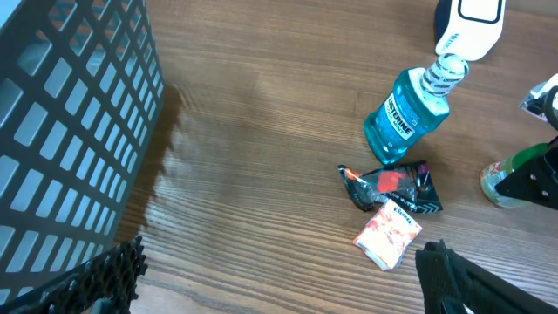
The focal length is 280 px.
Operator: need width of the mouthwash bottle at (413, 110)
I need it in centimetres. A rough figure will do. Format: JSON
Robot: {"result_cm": 7}
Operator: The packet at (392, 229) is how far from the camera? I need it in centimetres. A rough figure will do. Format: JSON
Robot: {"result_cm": 35}
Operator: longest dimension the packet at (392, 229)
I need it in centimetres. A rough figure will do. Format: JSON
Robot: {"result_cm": 7}
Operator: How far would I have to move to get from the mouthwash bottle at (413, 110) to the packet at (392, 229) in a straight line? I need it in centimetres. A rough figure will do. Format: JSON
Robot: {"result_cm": 15}
